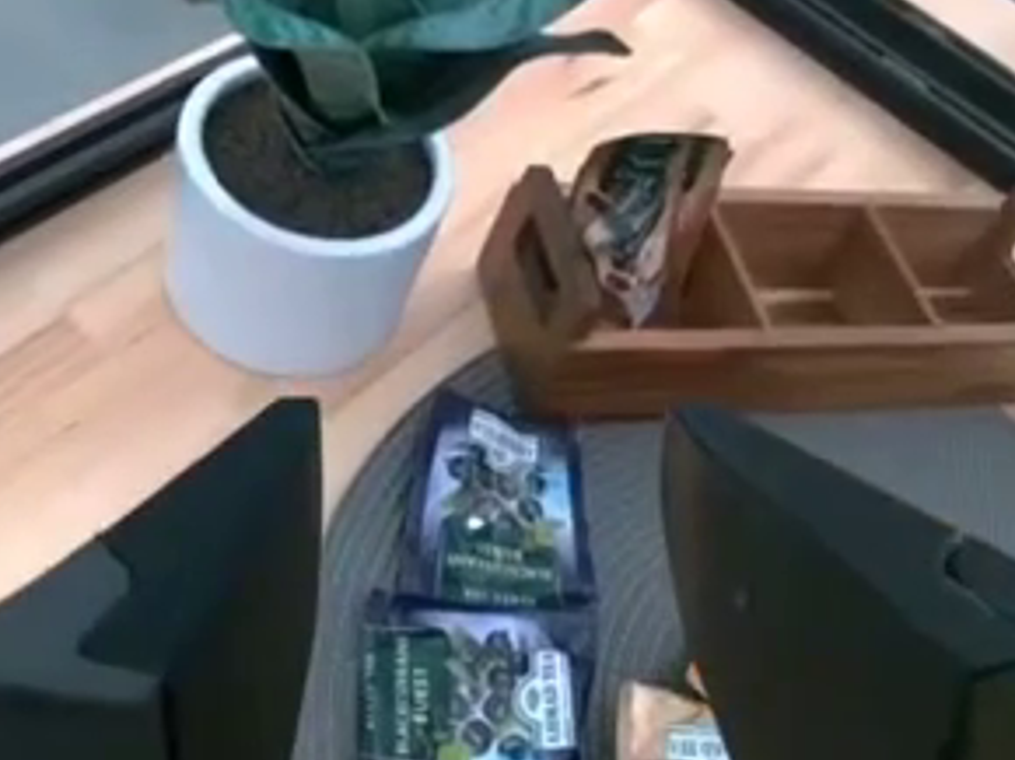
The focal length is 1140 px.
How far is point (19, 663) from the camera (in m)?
0.06
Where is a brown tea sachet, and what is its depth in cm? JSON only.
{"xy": [645, 190], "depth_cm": 40.8}
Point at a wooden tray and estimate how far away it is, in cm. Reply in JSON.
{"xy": [862, 302], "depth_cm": 47.5}
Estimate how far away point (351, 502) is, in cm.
38.5
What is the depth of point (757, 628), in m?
0.09
